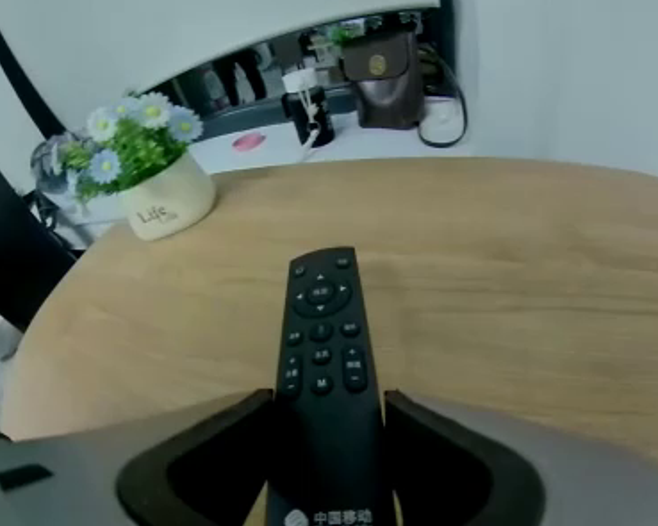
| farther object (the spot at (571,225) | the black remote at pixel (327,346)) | The spot at (571,225) |
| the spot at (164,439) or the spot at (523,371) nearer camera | The spot at (164,439) |
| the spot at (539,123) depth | 31.9 cm |
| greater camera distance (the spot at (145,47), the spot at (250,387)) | The spot at (145,47) |
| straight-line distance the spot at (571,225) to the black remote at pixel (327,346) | 24.3 cm |
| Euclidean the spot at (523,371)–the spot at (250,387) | 17.2 cm |
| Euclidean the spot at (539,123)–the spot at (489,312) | 35.7 cm |
